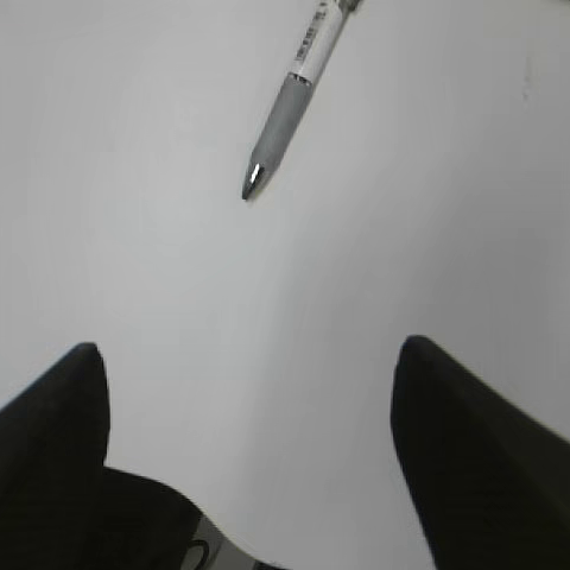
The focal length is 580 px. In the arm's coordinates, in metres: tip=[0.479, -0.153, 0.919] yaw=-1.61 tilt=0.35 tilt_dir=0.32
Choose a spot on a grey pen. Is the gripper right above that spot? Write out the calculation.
Grey pen: at (317, 46)
Going straight down, the gripper lands at: (285, 292)
Error right in the picture ≈ 0.012 m
Error up in the picture ≈ 0.103 m
Picture right, in the arm's axes = (cos(yaw), sin(yaw)) = (cos(-1.61), sin(-1.61)) = (-0.039, -0.999)
Picture up, in the arm's axes = (-sin(yaw), cos(yaw)) = (0.999, -0.039)
Move = error right * picture right + error up * picture up = 0.012 * (-0.039, -0.999) + 0.103 * (0.999, -0.039) = (0.102, -0.016) m
Goal = tip + move = (0.479, -0.153) + (0.102, -0.016) = (0.581, -0.169) m
Distance to move = sqrt(0.102^2 + (-0.016)^2) = 0.103 m
Lined up (within 0.02 m)? 0.103 >= 0.02, so no
